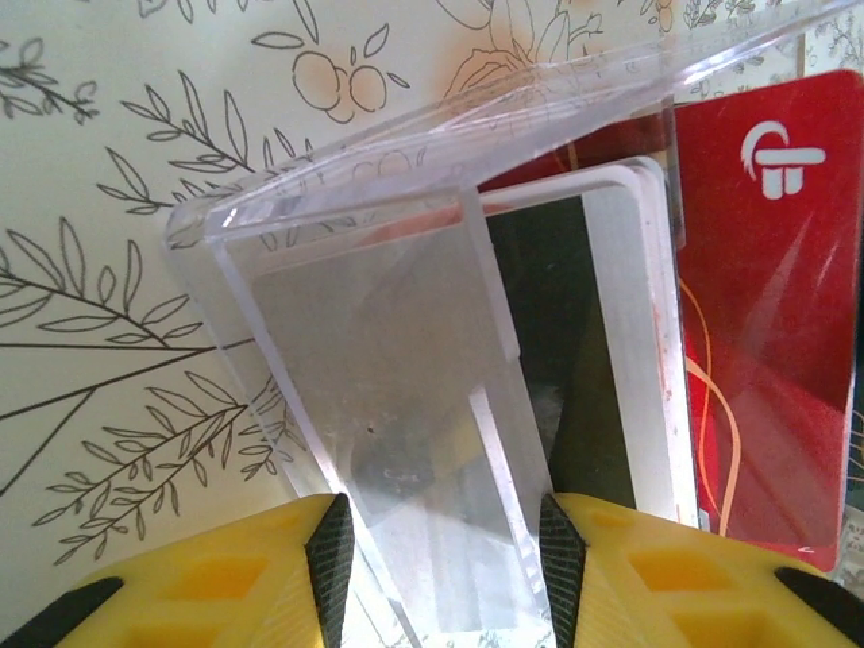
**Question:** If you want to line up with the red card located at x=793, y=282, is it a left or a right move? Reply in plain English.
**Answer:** With respect to the fingers, the red card located at x=793, y=282 is located on the right.

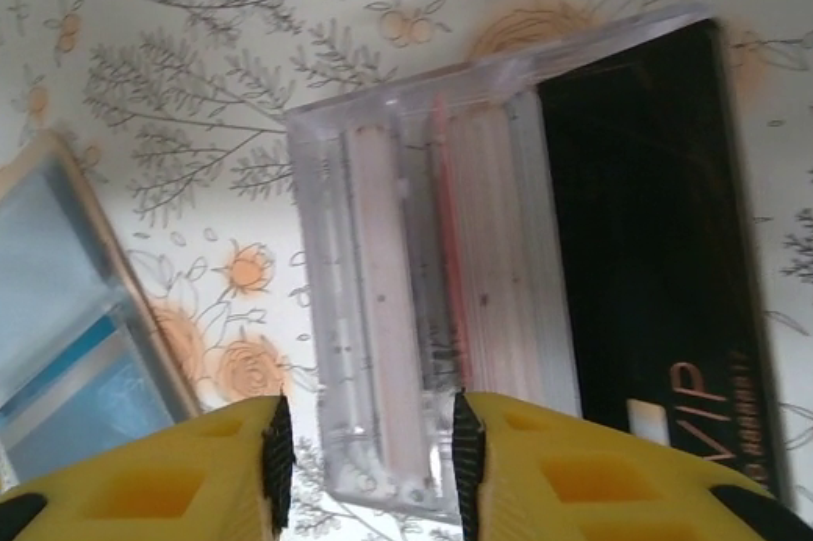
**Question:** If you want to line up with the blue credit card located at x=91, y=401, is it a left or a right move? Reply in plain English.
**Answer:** With respect to the fingers, the blue credit card located at x=91, y=401 is located on the left.

